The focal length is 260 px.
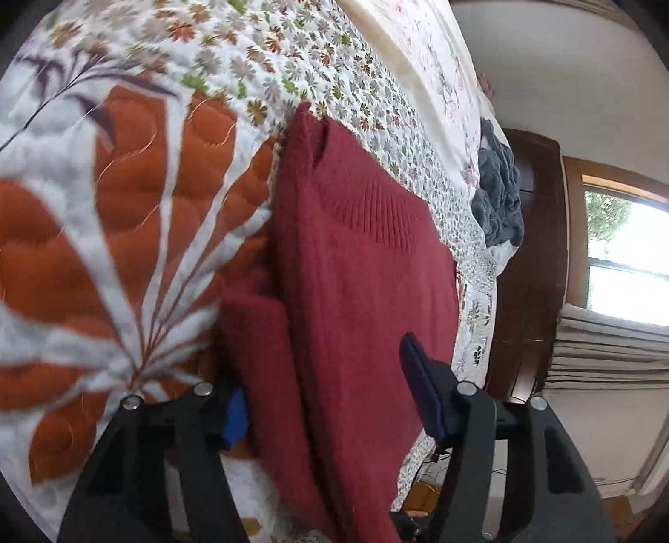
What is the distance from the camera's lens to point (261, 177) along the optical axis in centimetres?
10.6

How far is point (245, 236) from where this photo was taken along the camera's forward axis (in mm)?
101

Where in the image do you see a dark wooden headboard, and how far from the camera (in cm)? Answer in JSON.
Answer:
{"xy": [526, 267], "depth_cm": 119.7}

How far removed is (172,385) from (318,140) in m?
0.132

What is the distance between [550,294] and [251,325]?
1648 mm

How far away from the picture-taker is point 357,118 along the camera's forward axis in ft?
0.559

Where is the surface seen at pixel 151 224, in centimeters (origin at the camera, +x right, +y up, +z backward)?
(-5.5, 1.4, -6.4)

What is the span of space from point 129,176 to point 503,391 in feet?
5.567

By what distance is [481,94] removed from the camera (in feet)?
2.825

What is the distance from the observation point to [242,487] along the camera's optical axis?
0.088 meters

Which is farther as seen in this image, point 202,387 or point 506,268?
point 506,268

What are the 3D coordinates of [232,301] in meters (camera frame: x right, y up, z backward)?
(-0.037, -0.011, -0.089)

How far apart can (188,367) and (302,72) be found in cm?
15.7

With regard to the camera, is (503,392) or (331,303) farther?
(503,392)

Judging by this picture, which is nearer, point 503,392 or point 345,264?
point 345,264

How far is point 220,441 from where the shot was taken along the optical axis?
60 mm

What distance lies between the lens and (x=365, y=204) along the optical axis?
154mm

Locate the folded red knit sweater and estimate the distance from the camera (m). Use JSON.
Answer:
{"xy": [356, 292], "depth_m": 0.135}

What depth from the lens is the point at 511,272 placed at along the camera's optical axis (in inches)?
48.16
